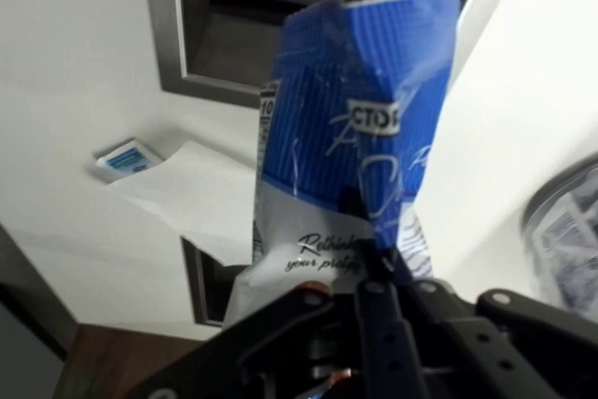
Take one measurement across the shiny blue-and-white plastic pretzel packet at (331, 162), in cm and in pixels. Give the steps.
Real span: about 5.6 cm
Opposite edges: (258, 154), (423, 172)
Apparent span = sqrt((423 - 258)^2 + (172 - 154)^2) = 166 px
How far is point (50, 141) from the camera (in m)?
0.365
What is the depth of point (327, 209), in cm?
15.1
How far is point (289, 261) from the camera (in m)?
0.155
